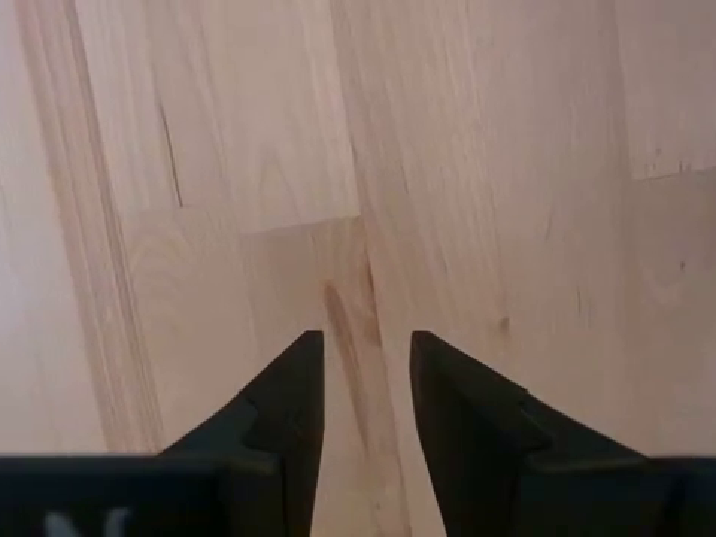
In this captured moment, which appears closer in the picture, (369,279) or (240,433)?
(240,433)

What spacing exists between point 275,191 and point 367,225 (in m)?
0.04

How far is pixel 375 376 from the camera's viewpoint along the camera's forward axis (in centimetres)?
18.8

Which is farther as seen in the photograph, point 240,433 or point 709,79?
point 709,79

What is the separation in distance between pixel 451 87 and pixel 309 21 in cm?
5.6

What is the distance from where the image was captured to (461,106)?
0.574 ft

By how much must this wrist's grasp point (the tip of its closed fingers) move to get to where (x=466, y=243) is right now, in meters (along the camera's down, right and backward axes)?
(-0.028, 0.036, -0.072)

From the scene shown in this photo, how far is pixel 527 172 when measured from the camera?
6.98 inches

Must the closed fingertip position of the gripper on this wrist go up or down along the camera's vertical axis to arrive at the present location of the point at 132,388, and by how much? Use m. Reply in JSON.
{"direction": "down", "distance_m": 0.030}

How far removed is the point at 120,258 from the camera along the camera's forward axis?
0.609ft

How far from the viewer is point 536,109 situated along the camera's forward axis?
0.17 m

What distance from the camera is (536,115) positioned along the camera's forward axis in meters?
0.17

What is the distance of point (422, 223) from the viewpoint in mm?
181

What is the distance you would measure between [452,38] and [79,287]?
17.1cm

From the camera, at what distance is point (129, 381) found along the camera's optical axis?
0.19 meters

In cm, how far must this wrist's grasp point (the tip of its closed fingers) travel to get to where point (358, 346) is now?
7.9

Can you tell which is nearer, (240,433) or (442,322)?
(240,433)

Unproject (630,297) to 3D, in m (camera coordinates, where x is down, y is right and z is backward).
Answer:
(0.011, 0.099, -0.182)

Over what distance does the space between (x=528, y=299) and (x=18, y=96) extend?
0.691 feet

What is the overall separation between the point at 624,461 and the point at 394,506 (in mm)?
170

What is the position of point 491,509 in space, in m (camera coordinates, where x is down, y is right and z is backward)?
(0.033, 0.018, -0.068)

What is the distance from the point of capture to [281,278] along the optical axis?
185 millimetres

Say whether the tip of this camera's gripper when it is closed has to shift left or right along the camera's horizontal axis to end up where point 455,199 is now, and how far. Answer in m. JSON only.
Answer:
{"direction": "right", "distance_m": 0.032}

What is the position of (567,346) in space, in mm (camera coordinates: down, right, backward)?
(29, 78, -185)

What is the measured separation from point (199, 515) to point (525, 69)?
17.8cm
